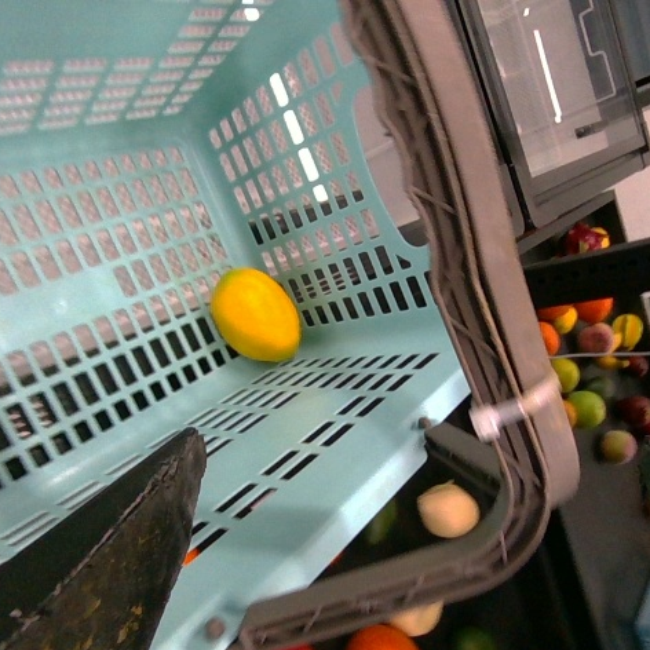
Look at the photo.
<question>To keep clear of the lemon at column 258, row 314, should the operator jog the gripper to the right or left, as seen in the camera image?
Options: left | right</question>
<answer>right</answer>
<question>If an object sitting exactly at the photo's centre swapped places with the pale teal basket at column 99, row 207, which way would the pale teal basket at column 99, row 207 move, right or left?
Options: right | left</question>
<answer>right</answer>
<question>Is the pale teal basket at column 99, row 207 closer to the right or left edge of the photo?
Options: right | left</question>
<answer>left</answer>
